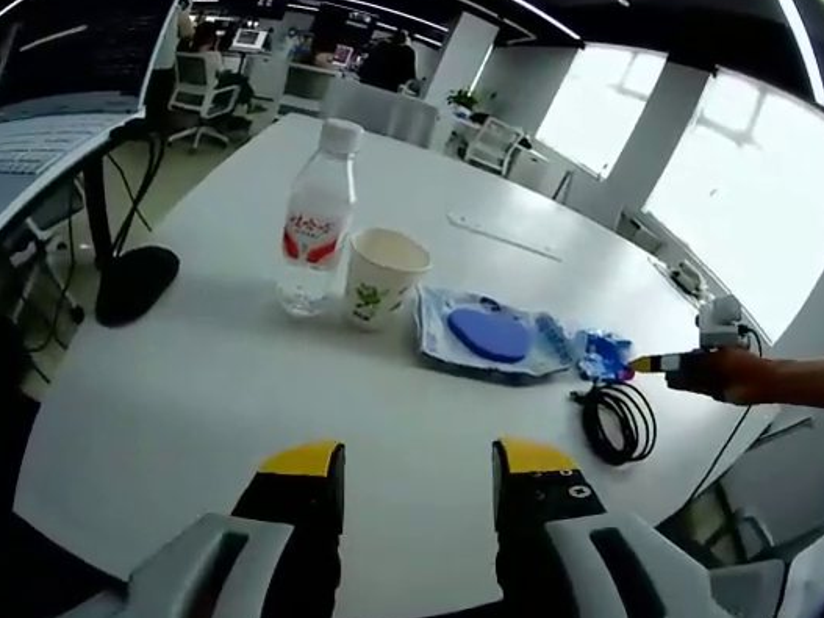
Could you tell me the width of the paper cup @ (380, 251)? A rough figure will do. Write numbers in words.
fifty-nine millimetres
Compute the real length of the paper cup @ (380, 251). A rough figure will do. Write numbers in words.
ninety-three millimetres
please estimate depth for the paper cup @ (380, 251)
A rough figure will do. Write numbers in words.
three hundred three millimetres
